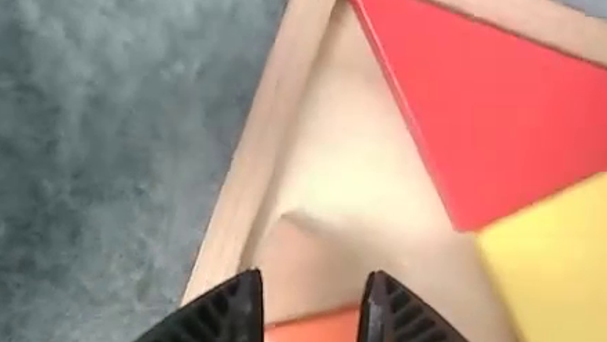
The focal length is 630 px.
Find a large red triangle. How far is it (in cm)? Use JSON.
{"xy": [513, 118], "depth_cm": 15.1}
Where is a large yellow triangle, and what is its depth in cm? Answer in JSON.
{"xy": [581, 262], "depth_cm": 15.3}
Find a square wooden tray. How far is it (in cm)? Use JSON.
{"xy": [327, 151], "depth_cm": 15.6}
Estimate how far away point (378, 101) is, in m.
0.16
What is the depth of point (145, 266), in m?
0.16
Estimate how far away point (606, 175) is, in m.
0.15
